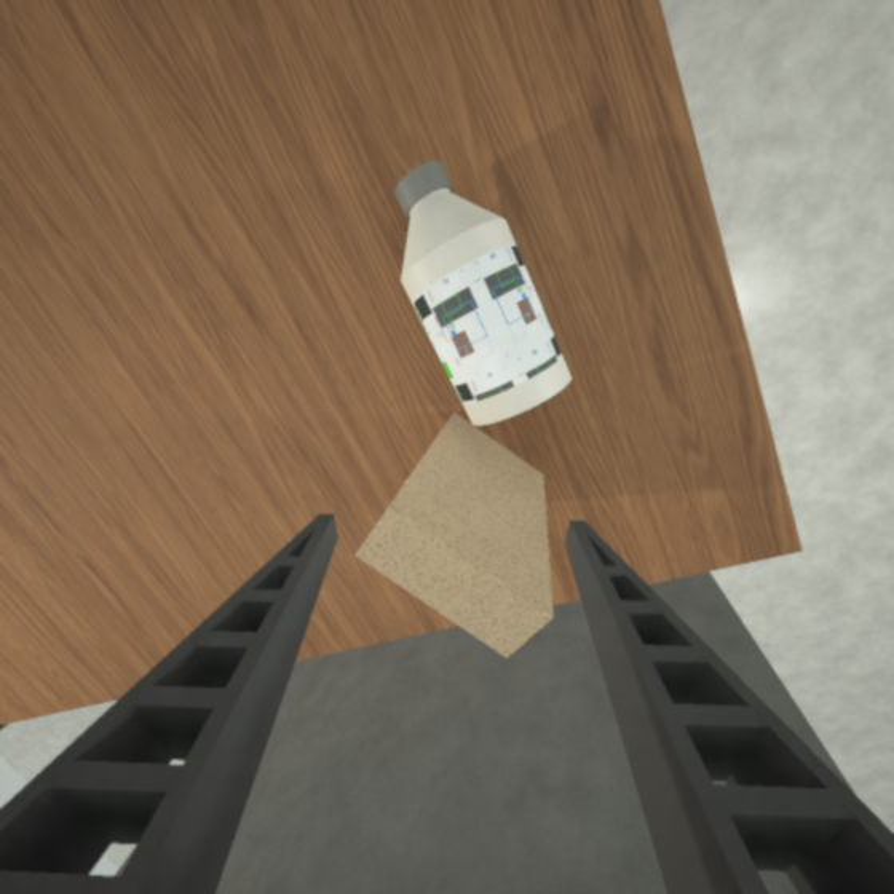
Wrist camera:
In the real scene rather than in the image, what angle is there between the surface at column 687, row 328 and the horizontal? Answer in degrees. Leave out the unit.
0
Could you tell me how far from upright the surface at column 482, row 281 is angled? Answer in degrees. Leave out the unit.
69
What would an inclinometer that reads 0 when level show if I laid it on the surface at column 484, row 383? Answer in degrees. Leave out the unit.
18
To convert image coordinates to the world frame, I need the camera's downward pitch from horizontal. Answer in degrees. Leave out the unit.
66
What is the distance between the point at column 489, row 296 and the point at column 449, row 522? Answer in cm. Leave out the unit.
12
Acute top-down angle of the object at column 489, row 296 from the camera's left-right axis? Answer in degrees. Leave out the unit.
62
